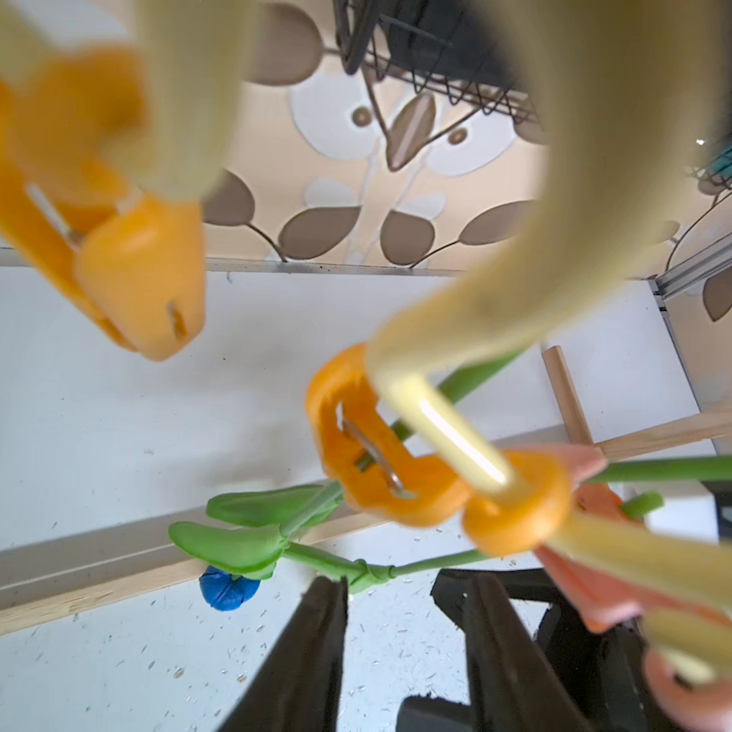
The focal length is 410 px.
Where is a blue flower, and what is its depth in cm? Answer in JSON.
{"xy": [227, 590], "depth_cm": 30.9}
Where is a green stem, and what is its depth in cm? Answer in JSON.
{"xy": [698, 468], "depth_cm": 13.7}
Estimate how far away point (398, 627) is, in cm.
37.3
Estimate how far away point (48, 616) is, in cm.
27.5
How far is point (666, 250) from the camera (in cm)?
65.2
